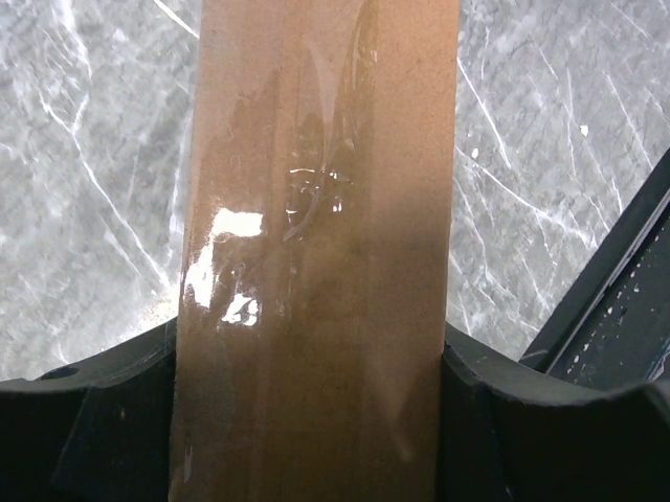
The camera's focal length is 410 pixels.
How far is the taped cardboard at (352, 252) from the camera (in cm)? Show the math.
True size ~ 6.2 cm
Edge pixels: (185, 243), (446, 258)
Apparent size = sqrt((446 - 185)**2 + (258 - 243)**2) = 261 px
Distance from the camera = focal length * true size / apparent size = 410 * 6.2 / 261 = 9.7 cm
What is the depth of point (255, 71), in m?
0.096
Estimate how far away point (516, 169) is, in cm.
33.5
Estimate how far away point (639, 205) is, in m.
0.356
